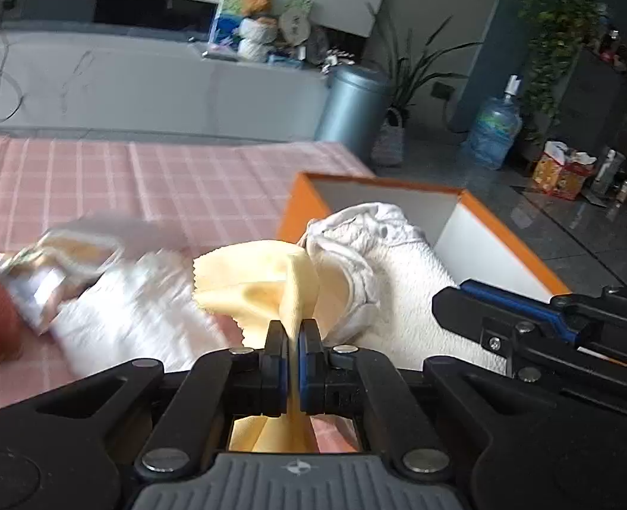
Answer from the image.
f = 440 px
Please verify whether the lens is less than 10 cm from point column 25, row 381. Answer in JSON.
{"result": false}
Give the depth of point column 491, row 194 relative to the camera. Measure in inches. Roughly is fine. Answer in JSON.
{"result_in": 84}
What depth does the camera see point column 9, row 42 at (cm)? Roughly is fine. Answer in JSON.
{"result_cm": 109}
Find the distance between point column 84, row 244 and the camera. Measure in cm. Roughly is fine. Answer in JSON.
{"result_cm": 30}
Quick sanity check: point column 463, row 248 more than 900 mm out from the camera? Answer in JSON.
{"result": false}
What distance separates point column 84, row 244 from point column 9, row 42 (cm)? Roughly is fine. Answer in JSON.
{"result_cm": 135}
